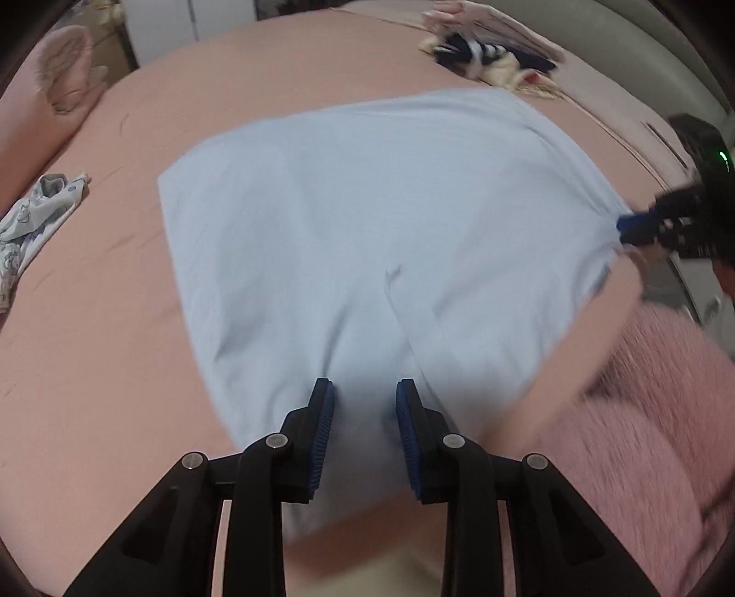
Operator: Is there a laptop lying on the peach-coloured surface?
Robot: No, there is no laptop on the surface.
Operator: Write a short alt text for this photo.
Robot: A wrist-camera view of a robot gripper above a pale fabric item spread on a peach-coloured surface.
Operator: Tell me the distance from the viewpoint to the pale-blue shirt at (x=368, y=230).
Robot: 17 cm
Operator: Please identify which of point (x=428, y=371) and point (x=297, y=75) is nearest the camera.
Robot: point (x=428, y=371)
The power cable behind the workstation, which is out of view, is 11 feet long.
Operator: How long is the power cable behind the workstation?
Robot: The power cable is 11 feet long.
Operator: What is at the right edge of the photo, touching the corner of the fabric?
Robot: It is a black robotic gripper with a small green light.
